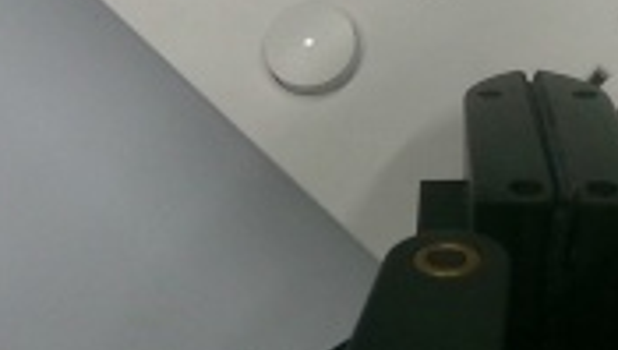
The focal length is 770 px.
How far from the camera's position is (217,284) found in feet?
0.487

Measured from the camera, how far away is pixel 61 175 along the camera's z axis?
0.162 m

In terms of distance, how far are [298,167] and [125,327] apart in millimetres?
56

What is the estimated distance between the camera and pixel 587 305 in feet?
0.256

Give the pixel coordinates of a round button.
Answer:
[312, 47]

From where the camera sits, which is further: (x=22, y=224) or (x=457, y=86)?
(x=22, y=224)

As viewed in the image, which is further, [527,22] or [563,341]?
[527,22]

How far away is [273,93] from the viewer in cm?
11.9

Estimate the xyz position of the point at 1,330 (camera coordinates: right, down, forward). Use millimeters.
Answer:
(-55, 29, 157)

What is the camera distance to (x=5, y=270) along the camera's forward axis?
16.0 centimetres

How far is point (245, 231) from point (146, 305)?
0.022 metres

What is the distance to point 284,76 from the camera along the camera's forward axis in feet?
0.385

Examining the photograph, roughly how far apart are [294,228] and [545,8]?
62 millimetres

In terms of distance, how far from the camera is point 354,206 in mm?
112

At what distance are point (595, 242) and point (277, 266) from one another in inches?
3.12

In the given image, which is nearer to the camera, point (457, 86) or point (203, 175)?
point (457, 86)

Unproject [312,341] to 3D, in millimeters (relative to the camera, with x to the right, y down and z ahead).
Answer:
(1, 30, 141)

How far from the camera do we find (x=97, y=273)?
0.155 m
